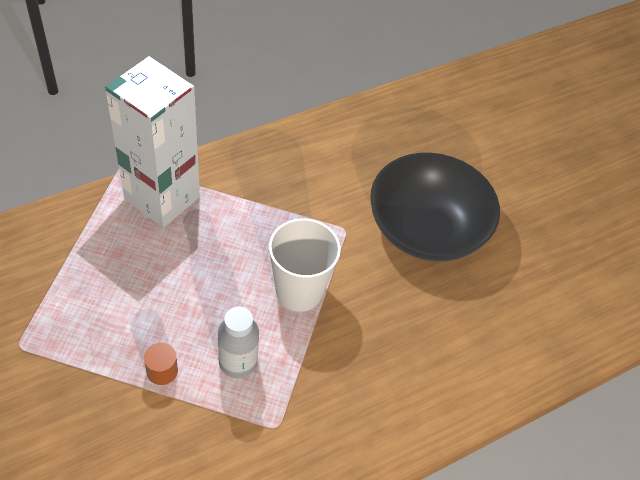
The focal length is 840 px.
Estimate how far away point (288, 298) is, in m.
0.991
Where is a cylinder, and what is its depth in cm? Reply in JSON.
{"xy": [161, 363], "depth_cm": 92.4}
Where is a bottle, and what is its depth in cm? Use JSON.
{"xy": [238, 343], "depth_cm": 90.0}
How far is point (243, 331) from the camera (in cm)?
88.7
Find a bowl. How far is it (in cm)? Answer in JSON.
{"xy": [434, 206], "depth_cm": 112.4}
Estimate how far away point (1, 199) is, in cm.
209.6
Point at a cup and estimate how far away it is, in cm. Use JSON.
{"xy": [302, 257], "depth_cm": 102.4}
